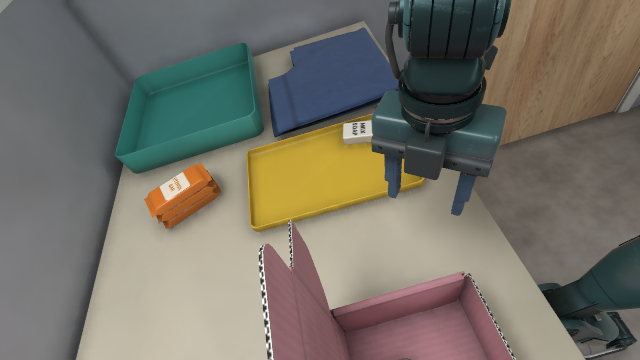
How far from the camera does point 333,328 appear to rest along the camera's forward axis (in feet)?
1.215

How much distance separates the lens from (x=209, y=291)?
0.524m

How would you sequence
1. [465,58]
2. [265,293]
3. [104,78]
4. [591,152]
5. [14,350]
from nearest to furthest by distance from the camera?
1. [265,293]
2. [465,58]
3. [14,350]
4. [104,78]
5. [591,152]

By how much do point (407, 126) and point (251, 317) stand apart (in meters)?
0.354

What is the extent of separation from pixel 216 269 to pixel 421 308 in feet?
1.052

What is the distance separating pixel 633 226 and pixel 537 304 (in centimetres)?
113.8

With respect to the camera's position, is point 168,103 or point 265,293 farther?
point 168,103

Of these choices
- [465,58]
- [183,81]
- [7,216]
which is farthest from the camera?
[183,81]

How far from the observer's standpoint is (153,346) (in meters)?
0.490

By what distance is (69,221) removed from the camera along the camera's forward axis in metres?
0.588

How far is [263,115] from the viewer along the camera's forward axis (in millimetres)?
765

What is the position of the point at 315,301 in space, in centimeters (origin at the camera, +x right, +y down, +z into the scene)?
(-0.4, 11.5, 31.8)

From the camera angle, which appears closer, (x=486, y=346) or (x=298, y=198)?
(x=486, y=346)

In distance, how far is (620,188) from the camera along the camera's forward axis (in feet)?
4.193

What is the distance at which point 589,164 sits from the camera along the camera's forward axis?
136.7 centimetres

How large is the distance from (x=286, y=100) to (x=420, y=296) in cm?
50.2

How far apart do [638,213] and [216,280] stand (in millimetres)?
1474

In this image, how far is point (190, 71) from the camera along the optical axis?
2.962ft

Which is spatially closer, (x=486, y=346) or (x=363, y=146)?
(x=486, y=346)

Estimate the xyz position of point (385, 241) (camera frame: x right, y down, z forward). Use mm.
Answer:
(100, 93, 510)

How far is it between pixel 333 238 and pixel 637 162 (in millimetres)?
1475

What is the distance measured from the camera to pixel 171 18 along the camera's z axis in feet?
2.757

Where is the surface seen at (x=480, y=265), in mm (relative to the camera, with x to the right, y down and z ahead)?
(219, 117, 458)
